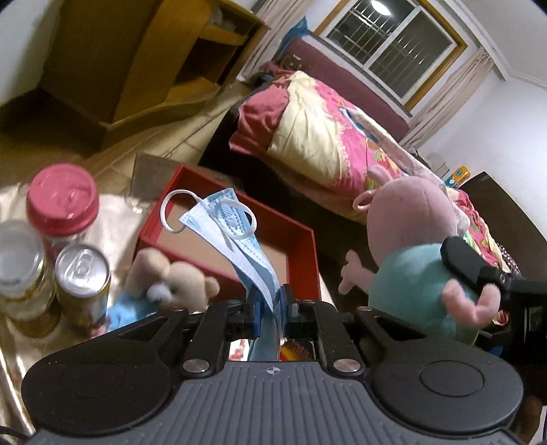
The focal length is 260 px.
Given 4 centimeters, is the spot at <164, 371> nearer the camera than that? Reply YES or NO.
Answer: NO.
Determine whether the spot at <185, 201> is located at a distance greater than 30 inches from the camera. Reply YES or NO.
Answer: NO.
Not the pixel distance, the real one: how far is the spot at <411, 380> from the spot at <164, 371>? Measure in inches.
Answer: 2.5 inches.
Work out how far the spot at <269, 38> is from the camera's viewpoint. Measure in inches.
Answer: 83.4 inches.
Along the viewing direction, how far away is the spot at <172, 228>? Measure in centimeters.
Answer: 40.5 centimeters.
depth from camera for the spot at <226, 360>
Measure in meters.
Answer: 0.064 meters.
